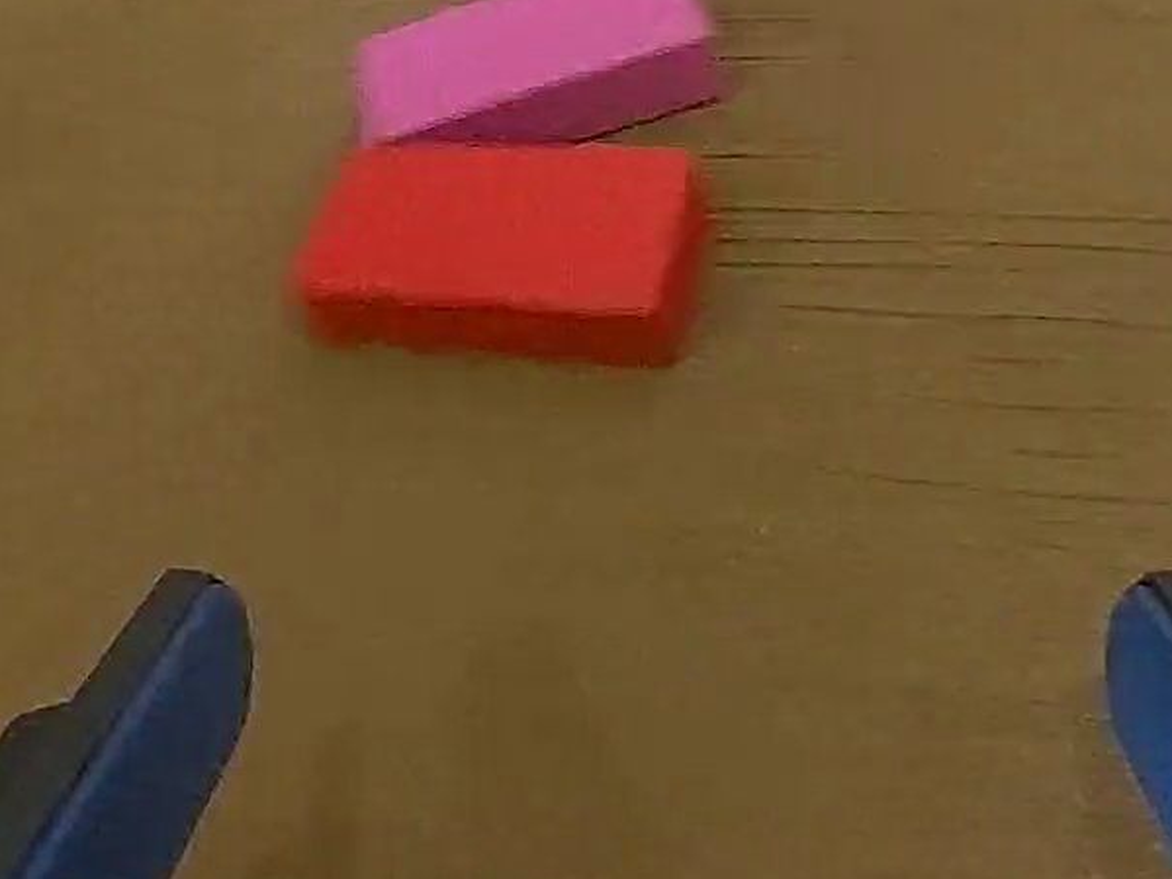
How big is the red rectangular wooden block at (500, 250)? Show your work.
Real size ≈ 6.1 cm
Edges: (305, 242), (700, 259)
Apparent size = sqrt((700 - 305)^2 + (259 - 242)^2) = 395 px
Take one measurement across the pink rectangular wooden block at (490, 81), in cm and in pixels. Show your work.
Real size ≈ 6.0 cm
Edges: (361, 122), (705, 15)
Apparent size = sqrt((705 - 361)^2 + (122 - 15)^2) = 360 px
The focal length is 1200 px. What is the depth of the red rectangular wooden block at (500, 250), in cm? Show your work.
Distance = focal length * real size / apparent size = 1200 * 6.1 / 395 = 18.5 cm
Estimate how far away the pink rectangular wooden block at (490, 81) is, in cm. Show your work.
Distance = focal length * real size / apparent size = 1200 * 6.0 / 360 = 20.0 cm
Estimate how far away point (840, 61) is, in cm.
20.0
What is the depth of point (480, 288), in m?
0.17
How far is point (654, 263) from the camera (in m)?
0.17
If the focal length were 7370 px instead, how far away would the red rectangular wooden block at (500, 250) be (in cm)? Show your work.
Distance = focal length * real size / apparent size = 7370 * 6.1 / 395 = 113.8 cm
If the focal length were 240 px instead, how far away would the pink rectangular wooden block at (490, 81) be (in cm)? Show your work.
Distance = focal length * real size / apparent size = 240 * 6.0 / 360 = 4.0 cm
